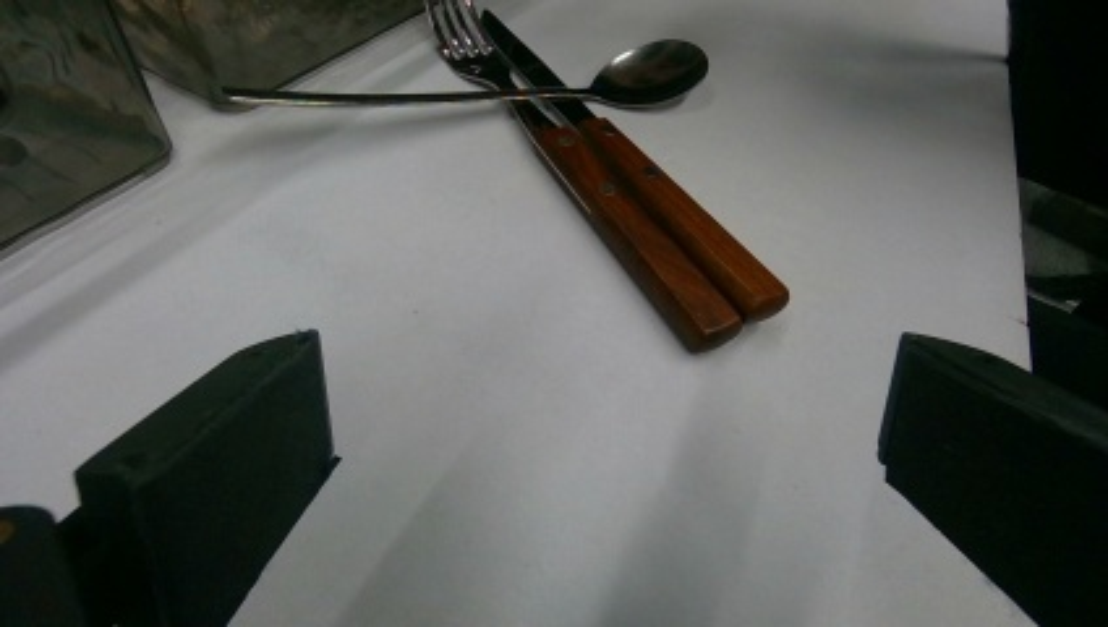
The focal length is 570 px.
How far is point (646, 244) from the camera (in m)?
0.17
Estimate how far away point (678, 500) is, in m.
0.13
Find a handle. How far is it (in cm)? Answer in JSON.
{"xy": [693, 306], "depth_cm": 15.4}
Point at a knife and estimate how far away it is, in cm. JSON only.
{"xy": [743, 280], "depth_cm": 15.7}
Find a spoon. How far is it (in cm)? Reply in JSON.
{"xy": [651, 74], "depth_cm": 23.0}
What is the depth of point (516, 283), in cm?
16.6
